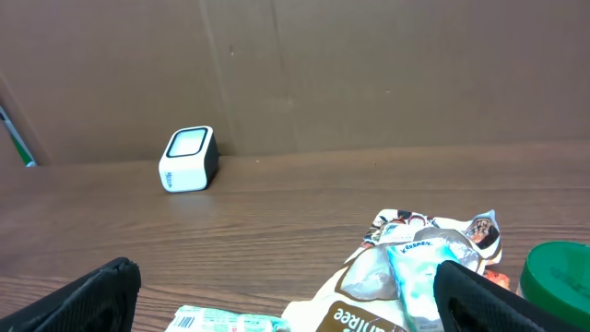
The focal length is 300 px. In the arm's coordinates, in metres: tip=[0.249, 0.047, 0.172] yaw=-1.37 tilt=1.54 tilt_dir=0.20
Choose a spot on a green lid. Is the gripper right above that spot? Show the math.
Green lid: pixel (556, 272)
Where the gripper would land: below the image
Gap right in the image ≈ 0.163 m
Gap up in the image ≈ 0.077 m
Image right, in the arm's axes = (cos(yaw), sin(yaw)) = (cos(-1.37), sin(-1.37)) = (0.199, -0.980)
Image up, in the arm's axes = (-sin(yaw), cos(yaw)) = (0.980, 0.199)
Move = gap right × image right + gap up × image up = 0.163 × (0.199, -0.980) + 0.077 × (0.980, 0.199) = (0.108, -0.144) m
New position = tip + move = (0.249, 0.047) + (0.108, -0.144) = (0.357, -0.097) m
Distance to move = √(0.108² + (-0.144)²) = 0.180 m
Lined up (within 0.02 m)? 0.180 ≥ 0.02, so no
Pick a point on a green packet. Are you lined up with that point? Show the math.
Green packet: pixel (195, 318)
Where the gripper would land: below the image
Gap right in the image ≈ -0.115 m
Gap up in the image ≈ 0.113 m
Image right, in the arm's axes = (cos(yaw), sin(yaw)) = (cos(-1.37), sin(-1.37)) = (0.199, -0.980)
Image up, in the arm's axes = (-sin(yaw), cos(yaw)) = (0.980, 0.199)
Move = gap right × image right + gap up × image up = -0.115 × (0.199, -0.980) + 0.113 × (0.980, 0.199) = (0.088, 0.135) m
New position = tip + move = (0.249, 0.047) + (0.088, 0.135) = (0.337, 0.182) m
Distance to move = √(0.088² + 0.135²) = 0.161 m
Lined up (within 0.02 m)? 0.161 ≥ 0.02, so no
